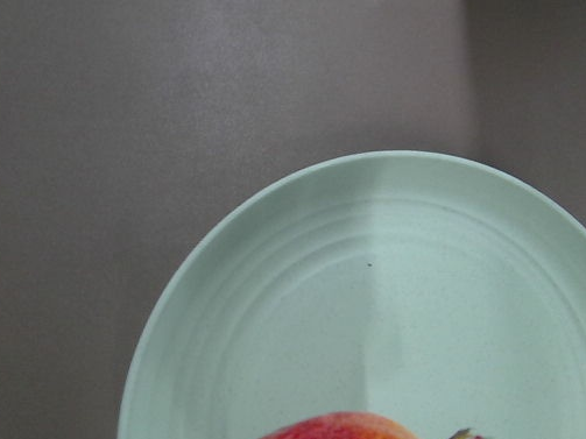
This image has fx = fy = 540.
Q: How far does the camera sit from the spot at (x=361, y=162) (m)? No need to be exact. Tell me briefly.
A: Looks like 0.23 metres.
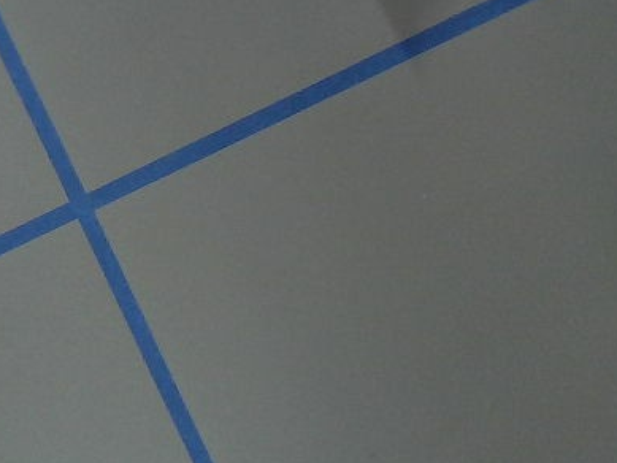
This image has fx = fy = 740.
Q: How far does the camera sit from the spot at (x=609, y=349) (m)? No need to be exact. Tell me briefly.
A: Looks like 0.39 metres.
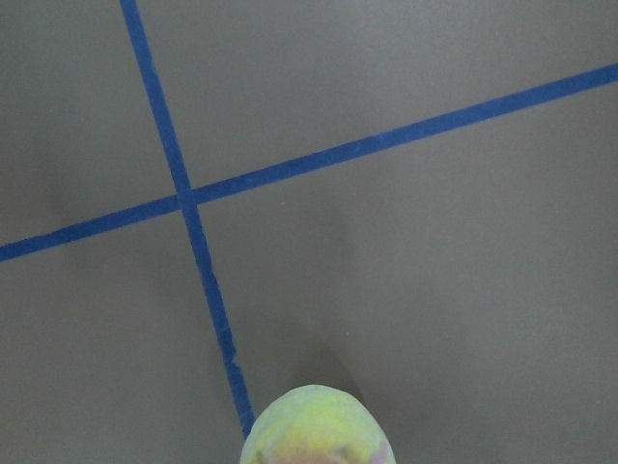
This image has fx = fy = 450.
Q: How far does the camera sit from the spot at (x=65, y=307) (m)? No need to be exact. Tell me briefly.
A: Looks like 0.29 metres.
